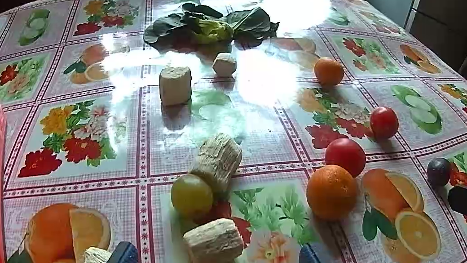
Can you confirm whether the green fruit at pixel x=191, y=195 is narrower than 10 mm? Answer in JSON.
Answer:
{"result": false}
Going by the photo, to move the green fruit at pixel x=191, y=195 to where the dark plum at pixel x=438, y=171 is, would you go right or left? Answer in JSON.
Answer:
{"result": "right"}
